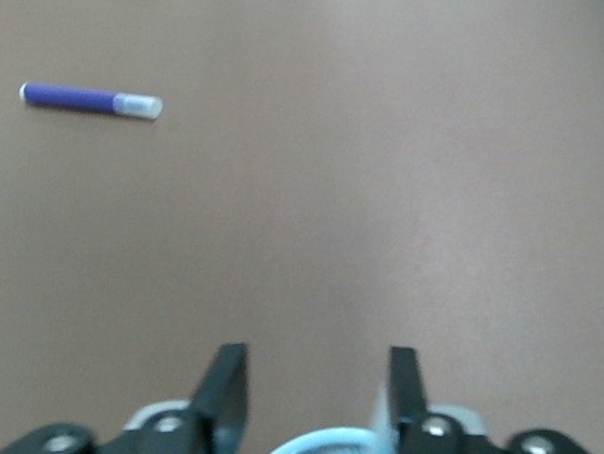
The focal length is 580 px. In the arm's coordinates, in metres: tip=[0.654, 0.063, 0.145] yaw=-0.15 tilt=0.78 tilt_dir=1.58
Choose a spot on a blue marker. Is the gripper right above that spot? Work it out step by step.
Blue marker: at (39, 94)
Going straight down, the gripper lands at: (349, 422)
Offset right in the image ≈ -0.272 m
Offset up in the image ≈ 0.290 m
Image right, in the arm's axes = (cos(yaw), sin(yaw)) = (cos(-0.15), sin(-0.15)) = (0.989, -0.149)
Image up, in the arm's axes = (-sin(yaw), cos(yaw)) = (0.149, 0.989)
Move = offset right × image right + offset up × image up = -0.272 × (0.989, -0.149) + 0.290 × (0.149, 0.989) = (-0.226, 0.327) m
Goal = tip + move = (0.654, 0.063) + (-0.226, 0.327) = (0.428, 0.390) m
Length of the move = √((-0.226)² + 0.327²) = 0.397 m
Lined up (within 0.02 m)? 0.397 ≥ 0.02, so no
